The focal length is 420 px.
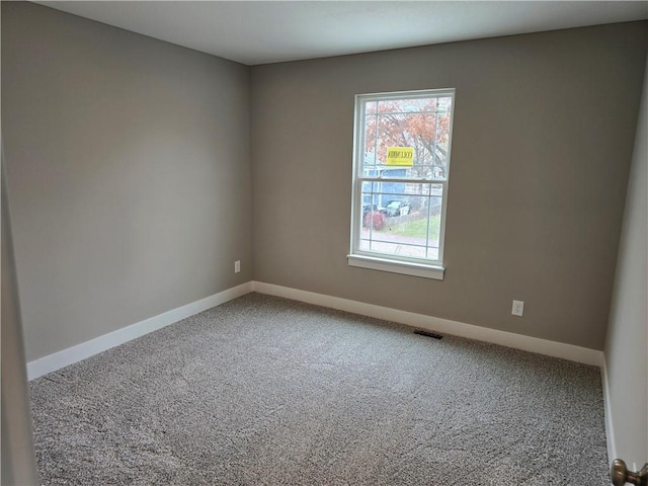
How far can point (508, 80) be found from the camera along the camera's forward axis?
299 cm

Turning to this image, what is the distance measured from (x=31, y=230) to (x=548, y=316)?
3.55 meters

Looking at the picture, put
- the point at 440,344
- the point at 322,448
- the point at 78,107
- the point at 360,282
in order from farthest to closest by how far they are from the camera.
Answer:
the point at 360,282 → the point at 440,344 → the point at 78,107 → the point at 322,448

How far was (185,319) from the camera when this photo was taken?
369 centimetres

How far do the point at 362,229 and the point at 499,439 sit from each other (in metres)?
2.13

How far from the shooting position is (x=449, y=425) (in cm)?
228

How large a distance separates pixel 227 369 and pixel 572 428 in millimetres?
2088

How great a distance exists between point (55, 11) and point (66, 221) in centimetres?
129

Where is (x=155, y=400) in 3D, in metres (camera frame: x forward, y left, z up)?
(2.46, 0.99, -0.93)

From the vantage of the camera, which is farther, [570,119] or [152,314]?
[152,314]

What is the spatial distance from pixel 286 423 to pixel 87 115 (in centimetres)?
236

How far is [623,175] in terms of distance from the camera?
2.71 meters

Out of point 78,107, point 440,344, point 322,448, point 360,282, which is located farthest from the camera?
point 360,282

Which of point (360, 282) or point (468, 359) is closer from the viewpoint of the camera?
point (468, 359)

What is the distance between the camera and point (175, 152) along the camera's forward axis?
137 inches

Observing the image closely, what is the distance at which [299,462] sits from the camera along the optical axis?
198 centimetres

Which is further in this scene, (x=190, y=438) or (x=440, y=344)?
(x=440, y=344)

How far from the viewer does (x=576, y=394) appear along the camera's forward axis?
8.49 feet

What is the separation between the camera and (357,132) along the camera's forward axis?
370 cm

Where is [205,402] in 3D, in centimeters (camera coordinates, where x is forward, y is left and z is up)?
(246, 70, -93)

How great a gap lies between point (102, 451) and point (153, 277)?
1609 millimetres

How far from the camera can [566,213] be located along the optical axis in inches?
115

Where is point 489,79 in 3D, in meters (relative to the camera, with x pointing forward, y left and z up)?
(3.05, -1.21, 1.19)
